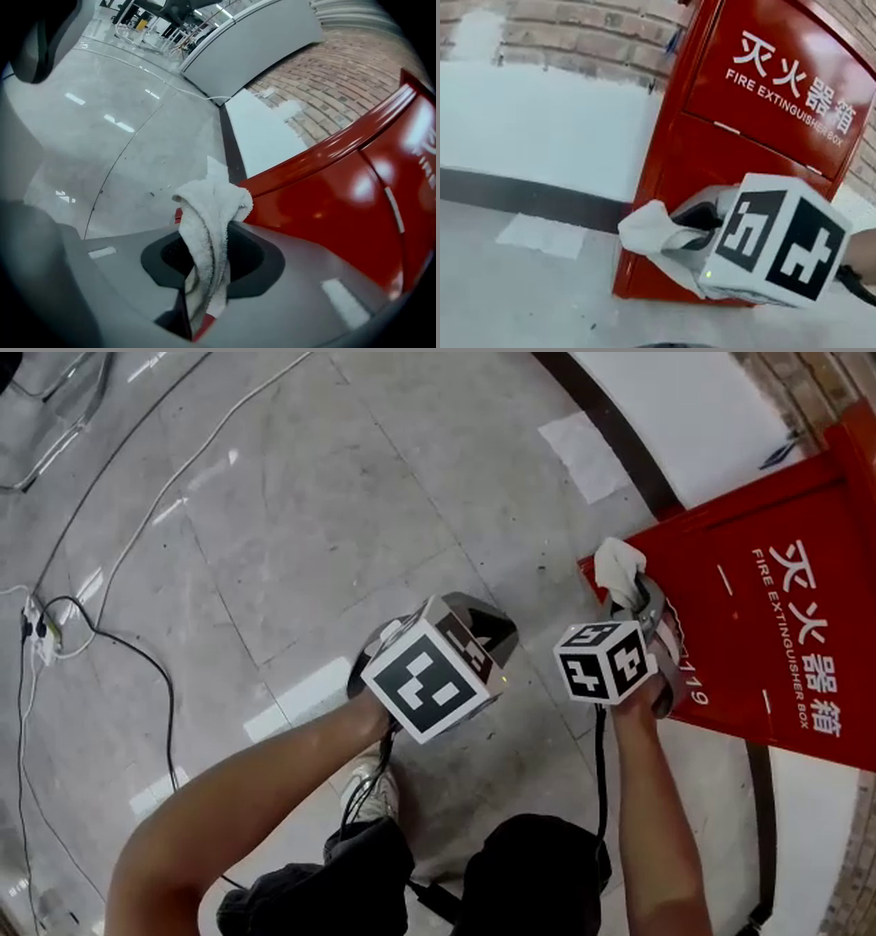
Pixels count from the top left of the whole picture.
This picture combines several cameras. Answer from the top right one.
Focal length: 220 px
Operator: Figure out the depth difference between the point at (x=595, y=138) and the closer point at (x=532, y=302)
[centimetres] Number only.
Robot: 23.7
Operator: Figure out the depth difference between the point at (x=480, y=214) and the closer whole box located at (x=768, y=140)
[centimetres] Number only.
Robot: 16.6
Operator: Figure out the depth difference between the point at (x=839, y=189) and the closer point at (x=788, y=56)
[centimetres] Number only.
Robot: 39.1
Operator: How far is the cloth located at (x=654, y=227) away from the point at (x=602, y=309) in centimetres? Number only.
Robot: 18.1
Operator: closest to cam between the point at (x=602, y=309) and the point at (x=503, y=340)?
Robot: point at (x=503, y=340)
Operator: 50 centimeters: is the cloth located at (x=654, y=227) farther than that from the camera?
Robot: no
